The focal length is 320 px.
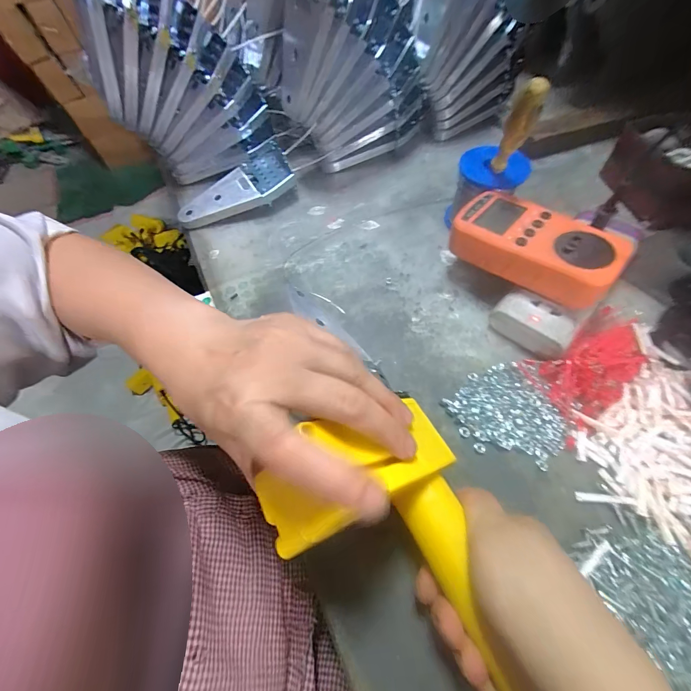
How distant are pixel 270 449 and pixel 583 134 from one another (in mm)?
542

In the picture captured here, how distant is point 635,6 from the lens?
0.437 m

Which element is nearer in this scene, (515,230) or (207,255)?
(515,230)

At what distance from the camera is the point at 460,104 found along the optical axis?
0.419m

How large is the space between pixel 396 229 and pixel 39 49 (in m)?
1.924

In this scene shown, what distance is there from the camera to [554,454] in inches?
9.07

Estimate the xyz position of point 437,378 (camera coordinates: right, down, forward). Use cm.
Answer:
(7.7, 2.7, 26.5)

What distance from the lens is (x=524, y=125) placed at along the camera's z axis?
0.809 ft

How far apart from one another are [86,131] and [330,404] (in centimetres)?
217.1

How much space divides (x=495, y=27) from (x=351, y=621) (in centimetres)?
57.8

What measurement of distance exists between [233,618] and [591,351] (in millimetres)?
361

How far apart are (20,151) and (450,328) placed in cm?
263.8

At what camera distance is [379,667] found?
17.5 centimetres

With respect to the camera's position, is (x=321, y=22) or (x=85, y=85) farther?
(x=85, y=85)

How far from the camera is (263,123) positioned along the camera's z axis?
1.318 ft

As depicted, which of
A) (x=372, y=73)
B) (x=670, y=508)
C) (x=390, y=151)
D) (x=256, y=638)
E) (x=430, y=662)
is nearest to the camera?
(x=430, y=662)

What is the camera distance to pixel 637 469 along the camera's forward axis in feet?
0.717

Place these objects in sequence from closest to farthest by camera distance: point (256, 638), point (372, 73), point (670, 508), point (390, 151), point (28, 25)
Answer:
point (670, 508) → point (256, 638) → point (372, 73) → point (390, 151) → point (28, 25)

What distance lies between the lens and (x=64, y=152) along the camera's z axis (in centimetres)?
178.6

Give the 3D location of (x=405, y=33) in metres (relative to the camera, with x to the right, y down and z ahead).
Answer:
(0.061, -0.317, 0.324)

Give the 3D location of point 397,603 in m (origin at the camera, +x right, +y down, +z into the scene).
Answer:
(0.031, 0.153, 0.190)

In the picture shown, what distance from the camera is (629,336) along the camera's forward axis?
263mm

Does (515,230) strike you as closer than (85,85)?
Yes
